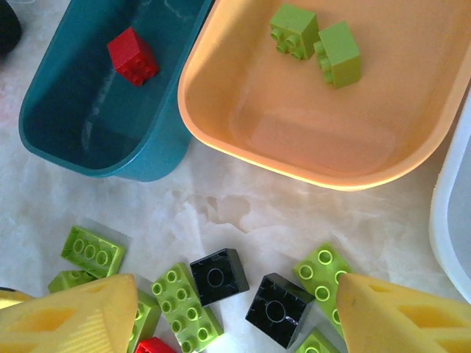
Question: Mirror this picture across its vertical midline: is the dark teal tray at (73, 125) now left or right of centre?
Answer: Right

Question: If a crop mistakenly cut the part of the dark teal tray at (73, 125) out of the photo, which half was kept, left or right?
Answer: Right

